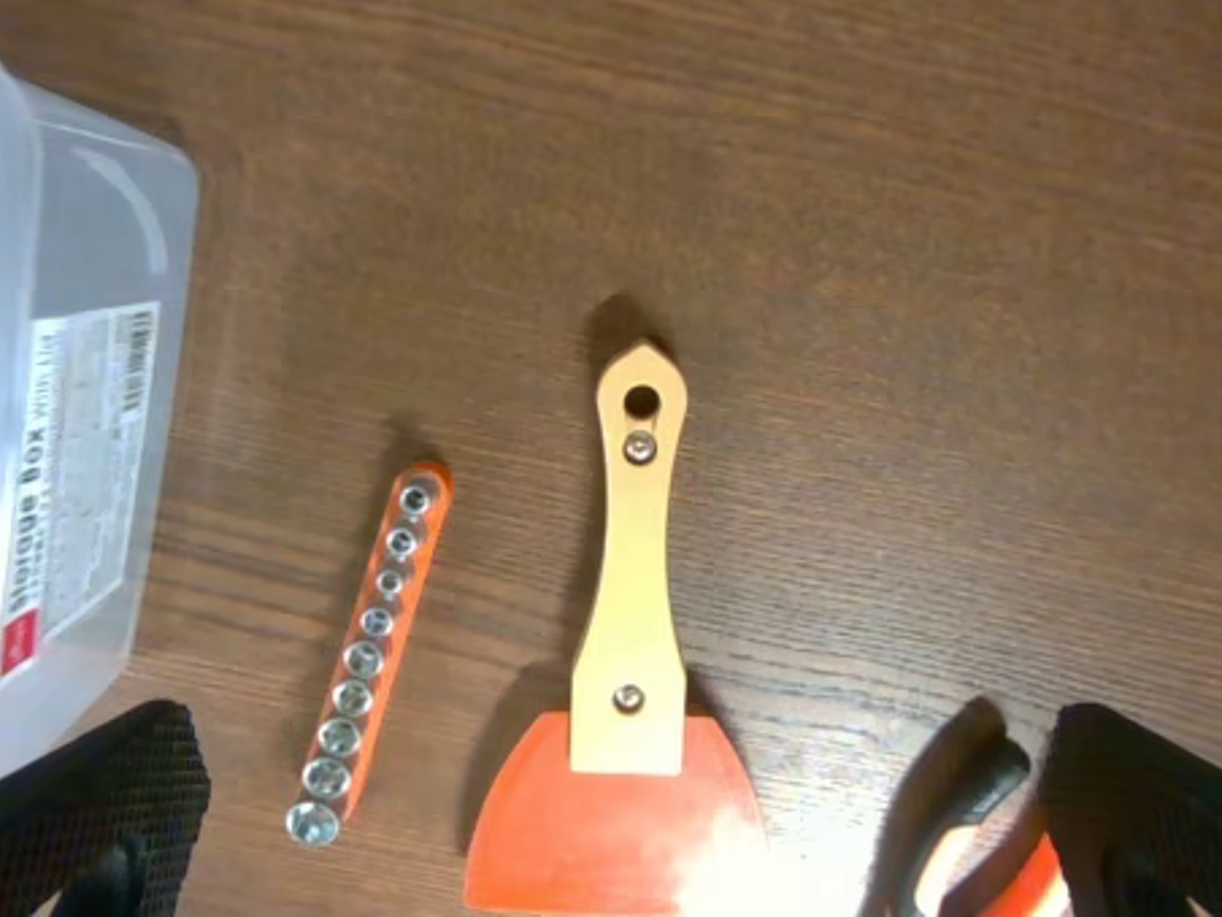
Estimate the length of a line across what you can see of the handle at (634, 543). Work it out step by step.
True size ≈ 13.1 cm
Edges: (625, 771), (643, 344)
Size in the image = √((643 - 625)² + (771 - 344)²) = 427 px
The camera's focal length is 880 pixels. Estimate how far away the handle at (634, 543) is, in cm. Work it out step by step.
Depth = focal length · true size / size in the image = 880 · 13.1 / 427 = 27.0 cm
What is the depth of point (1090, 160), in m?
0.25
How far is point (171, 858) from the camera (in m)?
0.09
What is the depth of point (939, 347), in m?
0.26
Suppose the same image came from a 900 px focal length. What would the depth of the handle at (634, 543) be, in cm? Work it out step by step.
Depth = focal length · true size / size in the image = 900 · 13.1 / 427 = 27.6 cm
